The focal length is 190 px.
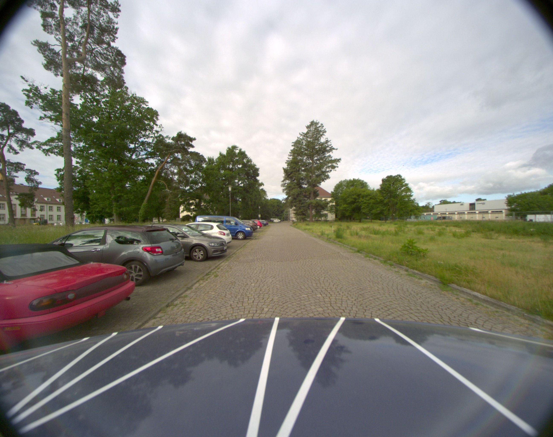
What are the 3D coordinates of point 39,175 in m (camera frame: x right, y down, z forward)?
(-43.74, -8.25, 35.72)

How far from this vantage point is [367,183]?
76.9 m

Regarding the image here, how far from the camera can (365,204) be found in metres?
54.6

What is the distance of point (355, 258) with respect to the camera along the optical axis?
8511 mm

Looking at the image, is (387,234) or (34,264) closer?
(34,264)

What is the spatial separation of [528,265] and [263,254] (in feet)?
31.2

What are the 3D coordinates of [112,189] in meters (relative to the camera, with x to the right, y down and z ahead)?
(-30.40, -5.81, 35.84)

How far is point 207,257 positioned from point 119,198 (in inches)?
1545

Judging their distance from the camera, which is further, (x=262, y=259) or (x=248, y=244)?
(x=248, y=244)

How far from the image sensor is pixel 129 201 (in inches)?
1581

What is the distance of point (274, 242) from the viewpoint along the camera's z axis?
14.1 meters

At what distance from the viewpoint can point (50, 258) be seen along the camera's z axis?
316cm

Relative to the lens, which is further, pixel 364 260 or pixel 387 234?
pixel 387 234

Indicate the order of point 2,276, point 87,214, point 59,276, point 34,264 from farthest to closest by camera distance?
point 87,214 → point 59,276 → point 34,264 → point 2,276

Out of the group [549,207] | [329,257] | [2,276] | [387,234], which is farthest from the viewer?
[549,207]

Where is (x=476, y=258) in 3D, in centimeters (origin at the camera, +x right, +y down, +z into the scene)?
(791, 149, 773)

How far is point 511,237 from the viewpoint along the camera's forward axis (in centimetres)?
1333

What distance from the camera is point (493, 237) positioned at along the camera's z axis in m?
12.5

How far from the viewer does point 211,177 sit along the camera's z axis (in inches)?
2469

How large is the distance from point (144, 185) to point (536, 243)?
163 feet

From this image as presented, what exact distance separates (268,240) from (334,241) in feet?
16.5

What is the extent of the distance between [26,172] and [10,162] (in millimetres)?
2660

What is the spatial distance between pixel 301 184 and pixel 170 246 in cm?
5323
